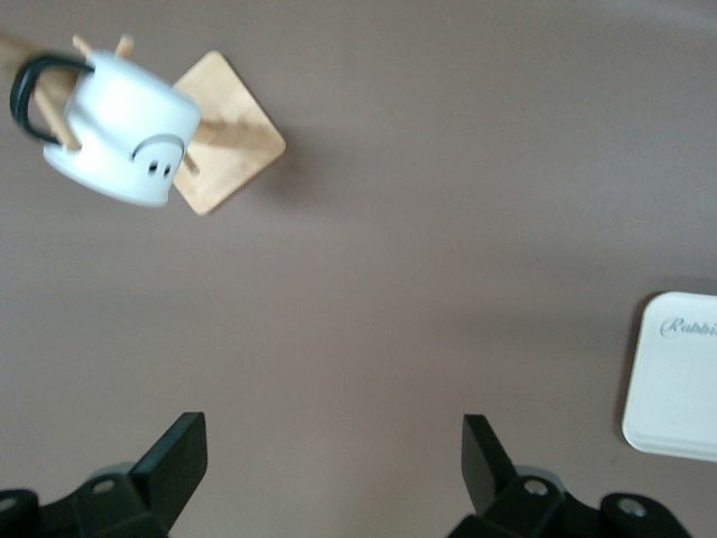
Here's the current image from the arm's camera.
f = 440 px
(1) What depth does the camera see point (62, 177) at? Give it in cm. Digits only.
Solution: 63.2
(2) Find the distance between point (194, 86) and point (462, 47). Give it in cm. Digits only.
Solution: 35.7
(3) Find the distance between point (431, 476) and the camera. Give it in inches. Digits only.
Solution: 24.9
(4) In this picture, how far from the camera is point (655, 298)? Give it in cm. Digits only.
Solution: 55.7
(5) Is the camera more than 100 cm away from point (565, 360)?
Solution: No.
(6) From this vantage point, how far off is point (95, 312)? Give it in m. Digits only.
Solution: 0.654
